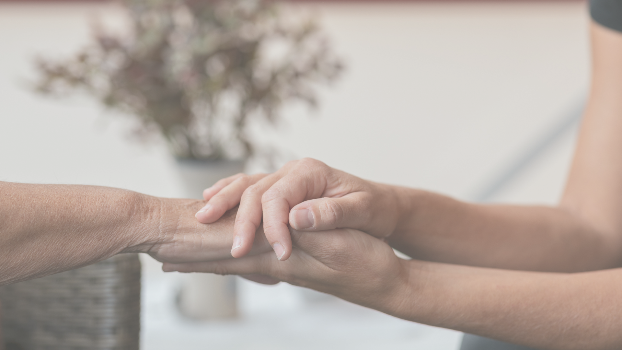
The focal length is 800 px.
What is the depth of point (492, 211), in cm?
67.3
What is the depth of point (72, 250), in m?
0.515
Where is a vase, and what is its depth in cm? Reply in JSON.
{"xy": [206, 285], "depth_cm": 111.5}
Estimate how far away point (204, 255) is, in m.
0.557
